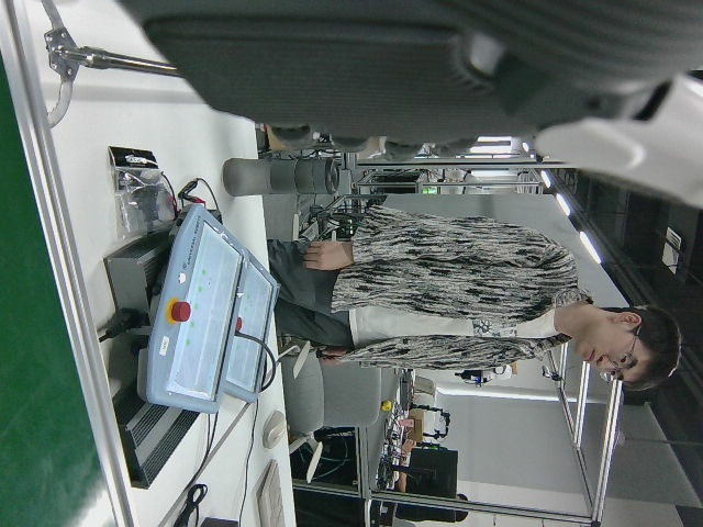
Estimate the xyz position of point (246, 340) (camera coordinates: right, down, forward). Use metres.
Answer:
(-0.212, 0.158, 1.008)

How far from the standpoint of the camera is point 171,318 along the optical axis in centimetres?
71.5

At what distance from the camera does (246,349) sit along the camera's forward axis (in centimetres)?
100.9

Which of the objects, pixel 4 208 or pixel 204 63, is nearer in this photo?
pixel 204 63

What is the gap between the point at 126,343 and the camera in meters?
0.72

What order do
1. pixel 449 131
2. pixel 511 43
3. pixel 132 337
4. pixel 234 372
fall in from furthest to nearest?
pixel 234 372 > pixel 132 337 > pixel 449 131 > pixel 511 43

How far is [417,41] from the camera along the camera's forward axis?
0.07 metres

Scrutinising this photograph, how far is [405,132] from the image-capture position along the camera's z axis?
101 mm

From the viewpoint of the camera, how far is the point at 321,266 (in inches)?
52.95

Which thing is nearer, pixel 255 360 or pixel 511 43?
pixel 511 43

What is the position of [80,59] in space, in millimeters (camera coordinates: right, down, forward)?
(-331, -245, 616)

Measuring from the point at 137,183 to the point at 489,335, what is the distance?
0.96 m

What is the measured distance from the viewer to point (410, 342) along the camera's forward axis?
1.41 m

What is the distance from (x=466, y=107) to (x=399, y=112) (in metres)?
0.01

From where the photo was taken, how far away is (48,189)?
0.38 meters

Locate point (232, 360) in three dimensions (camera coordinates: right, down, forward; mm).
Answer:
(-225, 185, 944)

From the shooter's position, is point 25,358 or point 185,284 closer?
point 25,358

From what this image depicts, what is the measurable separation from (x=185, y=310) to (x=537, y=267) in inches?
37.70

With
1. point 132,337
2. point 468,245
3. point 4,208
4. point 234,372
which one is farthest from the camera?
point 468,245

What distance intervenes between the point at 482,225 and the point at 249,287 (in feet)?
2.32

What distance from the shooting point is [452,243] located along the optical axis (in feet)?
4.44

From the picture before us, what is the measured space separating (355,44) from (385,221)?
51.67 inches
